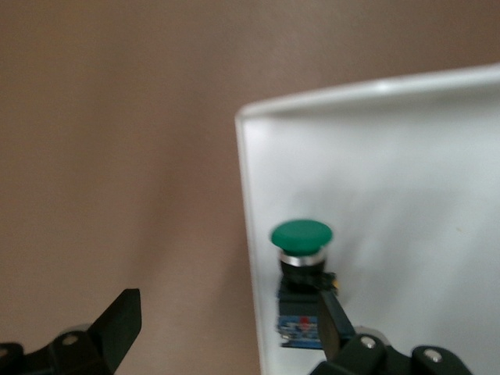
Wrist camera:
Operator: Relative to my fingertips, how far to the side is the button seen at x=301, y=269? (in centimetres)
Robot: It's 4.0 centimetres right.
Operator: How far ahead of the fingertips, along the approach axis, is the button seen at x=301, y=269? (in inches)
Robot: Close to 0.6 inches.
